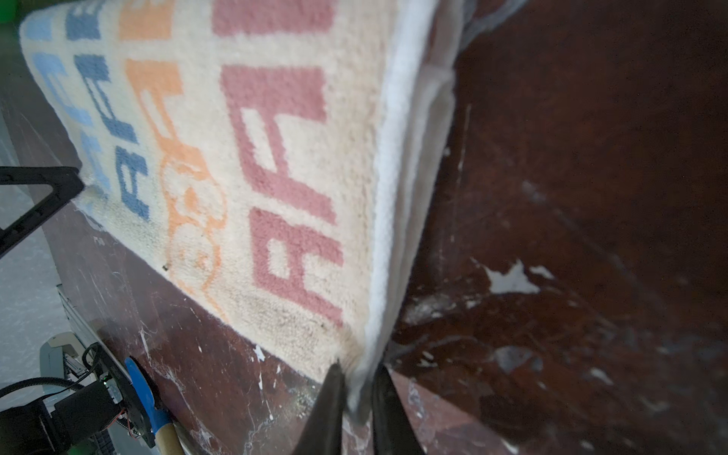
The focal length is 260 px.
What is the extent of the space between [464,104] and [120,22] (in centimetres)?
12.0

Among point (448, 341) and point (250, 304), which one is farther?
point (250, 304)

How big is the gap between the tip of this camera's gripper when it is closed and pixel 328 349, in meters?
0.013

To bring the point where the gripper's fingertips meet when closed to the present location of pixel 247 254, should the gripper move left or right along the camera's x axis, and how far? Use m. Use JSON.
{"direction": "left", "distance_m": 0.044}

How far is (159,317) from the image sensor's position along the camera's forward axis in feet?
0.776

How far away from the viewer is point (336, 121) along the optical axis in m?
0.062

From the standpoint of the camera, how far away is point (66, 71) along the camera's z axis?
0.132m

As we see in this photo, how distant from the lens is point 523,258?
6.8 centimetres

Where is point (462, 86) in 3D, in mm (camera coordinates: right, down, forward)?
(27, -34, 65)

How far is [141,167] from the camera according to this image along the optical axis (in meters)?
0.132

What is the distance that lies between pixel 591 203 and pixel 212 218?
128mm

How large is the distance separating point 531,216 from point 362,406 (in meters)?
0.080

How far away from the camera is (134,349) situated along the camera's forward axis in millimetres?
319

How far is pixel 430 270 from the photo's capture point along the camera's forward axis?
83 millimetres

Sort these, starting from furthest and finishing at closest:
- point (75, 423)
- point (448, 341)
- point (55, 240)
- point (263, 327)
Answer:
point (55, 240) > point (75, 423) > point (263, 327) > point (448, 341)

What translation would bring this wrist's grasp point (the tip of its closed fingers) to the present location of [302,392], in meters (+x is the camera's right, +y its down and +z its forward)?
(-0.027, 0.033, 0.045)

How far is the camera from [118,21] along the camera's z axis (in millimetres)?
91

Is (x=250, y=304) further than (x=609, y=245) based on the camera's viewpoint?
Yes

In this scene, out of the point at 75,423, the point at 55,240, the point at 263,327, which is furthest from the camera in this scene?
the point at 55,240

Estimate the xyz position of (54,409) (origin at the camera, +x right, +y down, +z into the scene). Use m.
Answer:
(-0.416, 0.235, 0.354)

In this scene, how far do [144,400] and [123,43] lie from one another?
1.329ft

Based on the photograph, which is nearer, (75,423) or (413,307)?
(413,307)

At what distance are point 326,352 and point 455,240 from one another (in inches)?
2.53

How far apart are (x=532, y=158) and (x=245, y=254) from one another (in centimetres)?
10.4

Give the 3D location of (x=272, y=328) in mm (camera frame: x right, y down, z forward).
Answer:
(-36, 41, 113)

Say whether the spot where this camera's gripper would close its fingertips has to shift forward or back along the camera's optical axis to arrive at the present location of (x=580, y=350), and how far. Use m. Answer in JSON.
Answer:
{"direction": "back", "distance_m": 0.028}

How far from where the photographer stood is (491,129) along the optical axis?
0.065 m
